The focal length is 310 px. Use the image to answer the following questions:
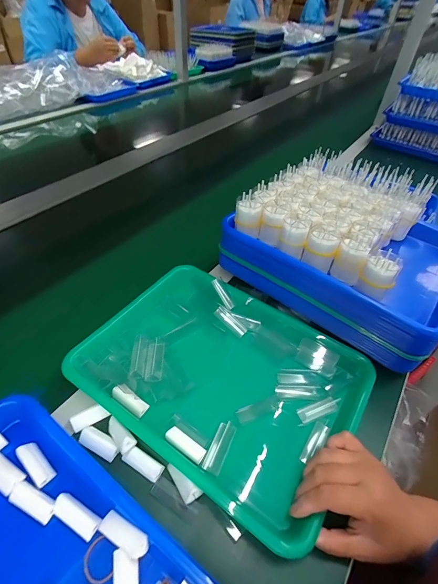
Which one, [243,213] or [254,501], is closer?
[254,501]

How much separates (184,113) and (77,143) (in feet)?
2.333

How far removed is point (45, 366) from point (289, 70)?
104.12 inches

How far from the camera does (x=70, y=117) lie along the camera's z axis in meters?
1.175

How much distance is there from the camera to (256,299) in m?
0.477

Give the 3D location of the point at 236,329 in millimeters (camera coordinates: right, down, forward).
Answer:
(25, 53, 451)

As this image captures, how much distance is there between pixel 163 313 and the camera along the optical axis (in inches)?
19.20

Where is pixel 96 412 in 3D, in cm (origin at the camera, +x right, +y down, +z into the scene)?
(-14.1, 13.8, 36.0)

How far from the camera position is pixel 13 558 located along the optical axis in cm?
27.5

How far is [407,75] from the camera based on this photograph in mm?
891

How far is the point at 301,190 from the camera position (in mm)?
489

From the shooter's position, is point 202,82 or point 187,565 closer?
point 187,565

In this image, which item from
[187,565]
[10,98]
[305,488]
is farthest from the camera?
[10,98]

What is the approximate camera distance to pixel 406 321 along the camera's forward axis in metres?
0.362

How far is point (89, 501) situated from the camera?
308 millimetres

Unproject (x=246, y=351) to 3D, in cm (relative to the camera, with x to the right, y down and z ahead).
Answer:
(3.9, 8.4, 44.1)

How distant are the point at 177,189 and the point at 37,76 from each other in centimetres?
116.4

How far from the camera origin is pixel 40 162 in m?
1.946

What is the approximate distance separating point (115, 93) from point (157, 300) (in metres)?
1.088

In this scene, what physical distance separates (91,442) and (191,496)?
125 mm

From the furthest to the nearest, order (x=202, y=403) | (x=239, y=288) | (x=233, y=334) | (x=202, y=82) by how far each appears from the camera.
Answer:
1. (x=202, y=82)
2. (x=239, y=288)
3. (x=233, y=334)
4. (x=202, y=403)

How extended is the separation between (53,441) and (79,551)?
102 mm

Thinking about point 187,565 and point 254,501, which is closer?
point 187,565
